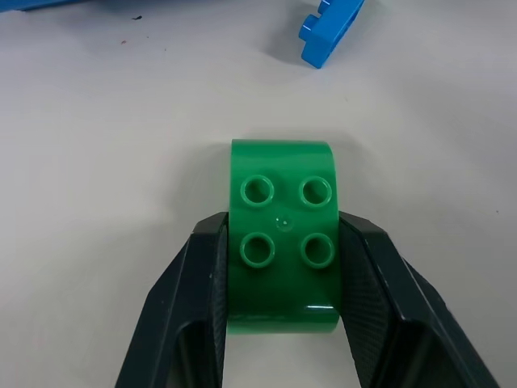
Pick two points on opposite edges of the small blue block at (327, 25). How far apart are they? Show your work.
True span ~ 1.4 cm
Opposite edges: (312, 14), (342, 36)
Span in pixels = sqrt((342 - 312)**2 + (36 - 14)**2) = 37 px
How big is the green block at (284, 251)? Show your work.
True span ~ 6.0 cm
Opposite edges: (284, 141), (284, 331)
Span in pixels = 331 - 141 = 190 px
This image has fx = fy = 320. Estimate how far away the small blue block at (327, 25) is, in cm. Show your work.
Depth = focal length * true span / span in pixels = 320 * 1.4 / 37 = 12.1 cm
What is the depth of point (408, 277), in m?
0.07
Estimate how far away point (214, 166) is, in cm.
10.9
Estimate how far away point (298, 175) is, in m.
0.10
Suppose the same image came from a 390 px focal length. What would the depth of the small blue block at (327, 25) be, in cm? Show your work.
Depth = focal length * true span / span in pixels = 390 * 1.4 / 37 = 14.8 cm
